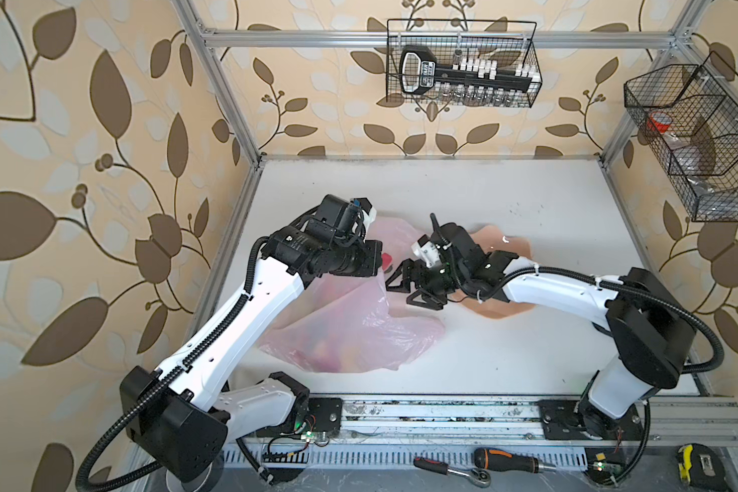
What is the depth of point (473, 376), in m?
0.845
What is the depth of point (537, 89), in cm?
85.7
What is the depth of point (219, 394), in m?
0.429
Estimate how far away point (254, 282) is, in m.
0.479
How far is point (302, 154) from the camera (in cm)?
125.8
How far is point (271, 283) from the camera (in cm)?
47.9
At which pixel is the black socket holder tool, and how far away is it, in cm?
(420, 71), 85.2 cm
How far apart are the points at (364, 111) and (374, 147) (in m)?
0.151
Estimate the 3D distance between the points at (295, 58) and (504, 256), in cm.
75.3
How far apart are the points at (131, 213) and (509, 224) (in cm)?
90.8
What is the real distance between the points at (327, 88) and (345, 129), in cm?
15.8
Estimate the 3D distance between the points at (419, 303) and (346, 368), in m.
0.202
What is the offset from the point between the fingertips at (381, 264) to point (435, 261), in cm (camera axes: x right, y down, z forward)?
11.4, -0.2, 2.2
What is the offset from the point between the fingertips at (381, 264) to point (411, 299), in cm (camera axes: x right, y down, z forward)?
6.4, 8.9, 6.1
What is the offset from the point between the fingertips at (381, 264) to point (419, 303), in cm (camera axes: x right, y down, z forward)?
8.1, 9.2, 4.1
